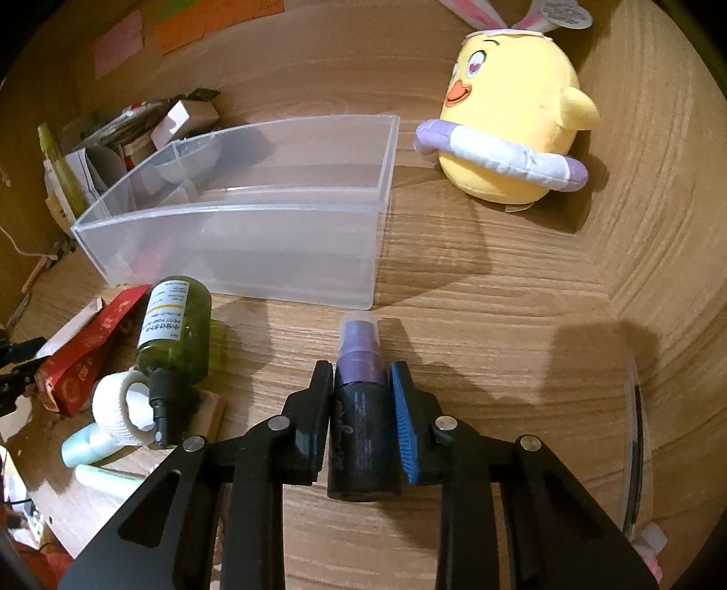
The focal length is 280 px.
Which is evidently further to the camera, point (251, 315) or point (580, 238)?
point (580, 238)

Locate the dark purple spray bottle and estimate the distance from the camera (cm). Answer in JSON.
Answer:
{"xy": [363, 431], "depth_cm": 8.6}

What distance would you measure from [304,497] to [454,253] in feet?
0.588

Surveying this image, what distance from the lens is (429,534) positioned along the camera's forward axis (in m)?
0.086

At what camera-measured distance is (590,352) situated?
0.133 meters

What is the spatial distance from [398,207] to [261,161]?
148 mm

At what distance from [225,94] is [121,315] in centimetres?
32.1

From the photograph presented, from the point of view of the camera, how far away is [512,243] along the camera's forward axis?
201 mm

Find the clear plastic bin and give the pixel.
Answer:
(236, 250)

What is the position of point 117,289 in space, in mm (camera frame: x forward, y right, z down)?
(194, -230, -11)

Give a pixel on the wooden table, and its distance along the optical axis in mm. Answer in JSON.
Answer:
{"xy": [522, 318], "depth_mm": 155}

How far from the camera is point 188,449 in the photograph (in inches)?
2.37

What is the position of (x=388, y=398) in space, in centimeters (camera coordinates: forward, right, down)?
(9.6, 1.1, 3.5)

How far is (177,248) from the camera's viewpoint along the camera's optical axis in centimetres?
14.5

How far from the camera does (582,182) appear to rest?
145 mm

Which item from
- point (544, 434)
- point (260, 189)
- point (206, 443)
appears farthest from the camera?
point (260, 189)

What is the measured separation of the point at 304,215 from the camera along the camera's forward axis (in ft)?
0.374

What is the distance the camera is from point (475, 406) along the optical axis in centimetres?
12.4

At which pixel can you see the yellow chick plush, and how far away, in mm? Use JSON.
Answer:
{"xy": [513, 136], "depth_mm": 150}

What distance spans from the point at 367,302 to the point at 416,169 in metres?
0.205
